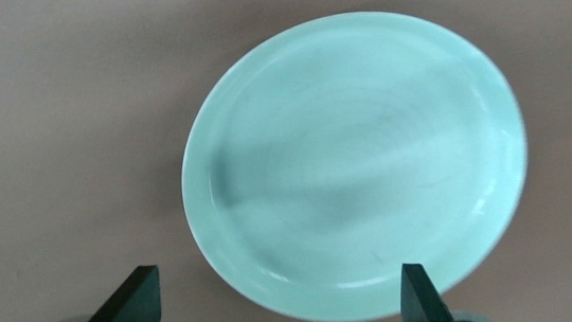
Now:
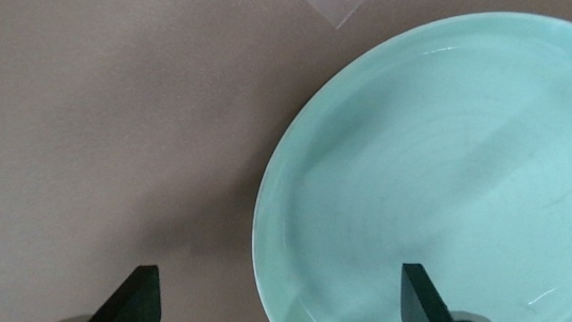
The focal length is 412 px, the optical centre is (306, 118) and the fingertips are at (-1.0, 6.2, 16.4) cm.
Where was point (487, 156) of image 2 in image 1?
[391, 130]
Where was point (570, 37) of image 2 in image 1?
[478, 64]
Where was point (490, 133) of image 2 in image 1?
[400, 114]
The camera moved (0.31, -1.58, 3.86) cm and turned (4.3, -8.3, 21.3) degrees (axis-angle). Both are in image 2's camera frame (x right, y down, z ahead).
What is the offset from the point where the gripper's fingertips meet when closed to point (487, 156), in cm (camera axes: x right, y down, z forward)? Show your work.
Match in image 1: (391, 130)
Lens distortion: small
Without the rotation = (391, 130) rotated by (-4.3, 8.3, -21.3) degrees = (459, 117)
Disparity in y = 117 − 156 = -39 px
Pixels from centre = 117 − 118 = -1 px
Depth = (focal length × move down − pixels from centre × move ahead) ÷ disparity = (412 × (-1.58) − (-1) × 3.86) ÷ (-39) = (-650.96 − (-3.86)) ÷ (-39) = -647.1 ÷ (-39) = 16.6 cm
Right of the camera = (x − centre x) × depth ÷ focal length = (487 − 306) × 16.6 ÷ 412 = 7.3 cm
Down from the camera = (y − centre y) × depth ÷ focal length = (156 − 118) × 16.6 ÷ 412 = 1.5 cm
Offset = (right, down, depth) − fingertips = (7.3, 1.5, 16.6) − (-1.0, 6.2, 16.4) = (8.3, -4.7, 0.2) cm
Is that point where the fingertips would close? no
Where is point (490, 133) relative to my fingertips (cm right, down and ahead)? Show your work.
Match in image 1: (400, 114)
Lens distortion: small
Without the rotation = (400, 114) rotated by (-4.3, 8.3, -21.3) degrees = (461, 98)
Disparity in y = 98 − 133 = -35 px
Pixels from centre = 98 − 118 = -20 px
Depth = (focal length × move down − pixels from centre × move ahead) ÷ disparity = (412 × (-1.58) − (-20) × 3.86) ÷ (-35) = (-650.96 − (-77.2)) ÷ (-35) = -573.76 ÷ (-35) = 16.4 cm
Right of the camera = (x − centre x) × depth ÷ focal length = (490 − 306) × 16.4 ÷ 412 = 7.3 cm
Down from the camera = (y − centre y) × depth ÷ focal length = (133 − 118) × 16.4 ÷ 412 = 0.6 cm
Offset = (right, down, depth) − fingertips = (7.3, 0.6, 16.4) − (-1.0, 6.2, 16.4) = (8.3, -5.6, 0.0) cm
Is that point where the fingertips would close? no
